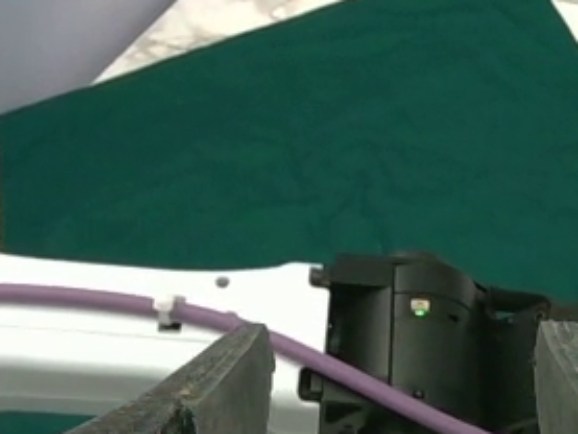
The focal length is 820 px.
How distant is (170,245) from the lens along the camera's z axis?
0.780 metres

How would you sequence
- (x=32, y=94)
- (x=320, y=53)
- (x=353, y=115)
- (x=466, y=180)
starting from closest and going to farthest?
(x=466, y=180) < (x=353, y=115) < (x=320, y=53) < (x=32, y=94)

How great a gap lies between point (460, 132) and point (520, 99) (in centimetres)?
6.6

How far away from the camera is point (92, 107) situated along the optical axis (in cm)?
92.1

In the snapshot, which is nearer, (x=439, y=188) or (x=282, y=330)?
(x=282, y=330)

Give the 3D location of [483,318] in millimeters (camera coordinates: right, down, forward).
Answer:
(81, 42, 336)

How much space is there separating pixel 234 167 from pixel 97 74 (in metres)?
0.276

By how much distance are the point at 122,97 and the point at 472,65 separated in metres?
0.375

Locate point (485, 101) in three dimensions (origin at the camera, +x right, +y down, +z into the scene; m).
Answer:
(0.184, -0.109, 0.757)

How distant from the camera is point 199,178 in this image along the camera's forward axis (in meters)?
0.816

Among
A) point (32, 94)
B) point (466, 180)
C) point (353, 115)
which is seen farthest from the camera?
point (32, 94)

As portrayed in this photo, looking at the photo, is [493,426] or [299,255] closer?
[493,426]

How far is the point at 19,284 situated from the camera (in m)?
0.323

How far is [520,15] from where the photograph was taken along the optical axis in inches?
31.92

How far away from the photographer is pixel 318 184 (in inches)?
30.06

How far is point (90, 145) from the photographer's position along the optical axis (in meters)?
0.890

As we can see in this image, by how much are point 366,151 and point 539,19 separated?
22.6 cm

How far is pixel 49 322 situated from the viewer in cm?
31.9

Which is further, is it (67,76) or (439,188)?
(67,76)

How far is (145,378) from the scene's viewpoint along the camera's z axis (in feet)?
1.024

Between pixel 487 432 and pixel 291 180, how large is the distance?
501mm

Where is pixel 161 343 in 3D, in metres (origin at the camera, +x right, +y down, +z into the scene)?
(-0.045, 0.046, 0.313)

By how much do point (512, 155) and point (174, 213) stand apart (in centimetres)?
31.7
